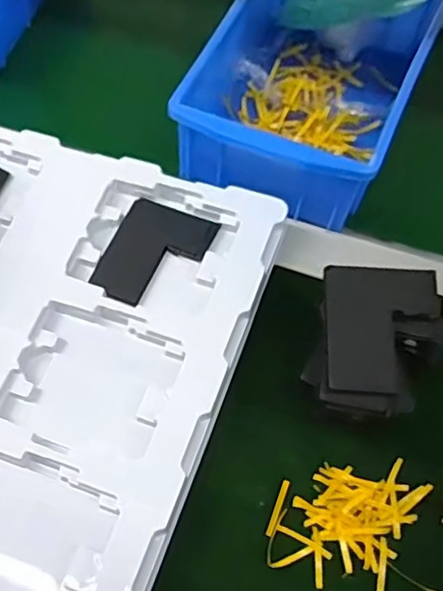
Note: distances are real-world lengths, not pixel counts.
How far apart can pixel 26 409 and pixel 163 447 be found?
83 mm

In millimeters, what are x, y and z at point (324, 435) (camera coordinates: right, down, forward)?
(60, 83, 336)

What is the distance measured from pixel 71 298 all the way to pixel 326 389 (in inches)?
6.37

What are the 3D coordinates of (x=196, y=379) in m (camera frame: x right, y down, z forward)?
(-0.015, 0.050, 0.326)

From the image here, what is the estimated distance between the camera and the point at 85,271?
1.212 ft

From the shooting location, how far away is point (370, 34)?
1.658 ft

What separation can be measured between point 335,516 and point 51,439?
164 mm

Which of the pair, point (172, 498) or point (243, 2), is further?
point (243, 2)

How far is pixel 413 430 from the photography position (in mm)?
341

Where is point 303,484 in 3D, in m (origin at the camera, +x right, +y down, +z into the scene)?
(0.047, 0.109, 0.318)

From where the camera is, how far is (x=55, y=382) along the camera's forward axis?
1.075ft

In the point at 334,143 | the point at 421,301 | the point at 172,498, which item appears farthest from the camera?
the point at 334,143

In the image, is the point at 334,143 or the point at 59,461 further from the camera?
the point at 334,143

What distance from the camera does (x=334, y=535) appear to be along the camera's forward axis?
30.2 centimetres

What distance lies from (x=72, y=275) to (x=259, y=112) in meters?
0.20

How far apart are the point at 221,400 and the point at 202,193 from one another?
14.4 cm

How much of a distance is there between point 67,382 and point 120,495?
0.260 feet

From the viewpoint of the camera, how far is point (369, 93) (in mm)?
492

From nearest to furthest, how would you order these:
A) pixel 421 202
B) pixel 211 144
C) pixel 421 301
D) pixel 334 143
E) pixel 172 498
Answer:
pixel 172 498
pixel 421 301
pixel 211 144
pixel 334 143
pixel 421 202

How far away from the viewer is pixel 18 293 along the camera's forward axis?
34.8 centimetres

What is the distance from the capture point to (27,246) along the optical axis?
1.213ft

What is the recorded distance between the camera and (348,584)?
0.29 metres

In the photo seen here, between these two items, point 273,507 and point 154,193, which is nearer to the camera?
point 273,507
